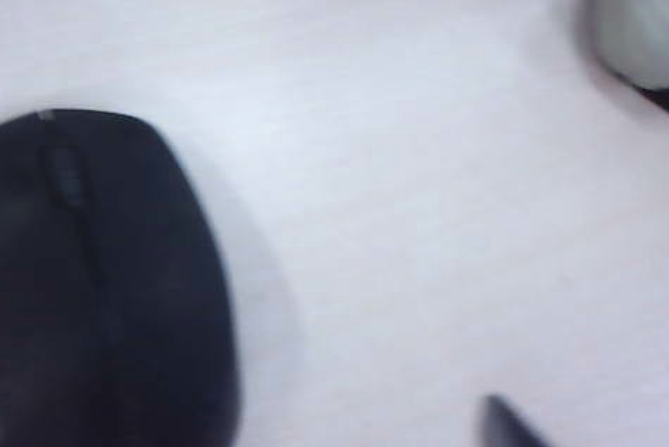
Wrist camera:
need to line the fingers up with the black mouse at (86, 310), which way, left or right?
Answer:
left
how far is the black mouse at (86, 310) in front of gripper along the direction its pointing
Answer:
approximately 35 mm
